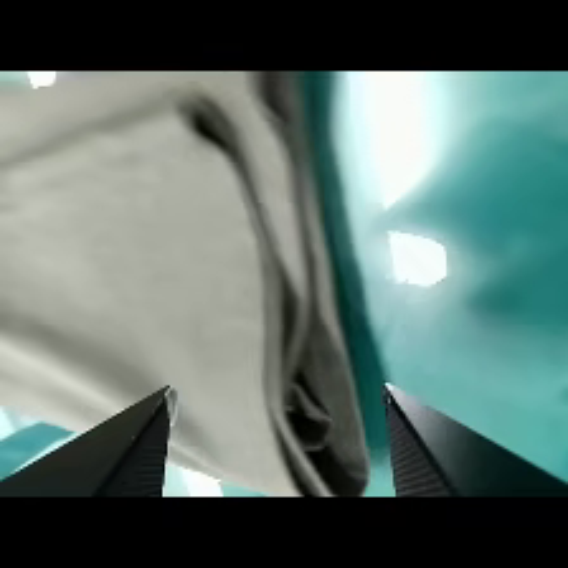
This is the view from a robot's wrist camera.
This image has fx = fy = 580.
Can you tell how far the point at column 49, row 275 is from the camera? around 270 mm
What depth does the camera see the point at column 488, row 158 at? around 141 mm
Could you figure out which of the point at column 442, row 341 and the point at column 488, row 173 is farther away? the point at column 442, row 341
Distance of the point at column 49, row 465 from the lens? around 115 mm
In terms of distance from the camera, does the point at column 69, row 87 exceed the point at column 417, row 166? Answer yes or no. yes
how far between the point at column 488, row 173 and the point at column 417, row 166 around 18 mm
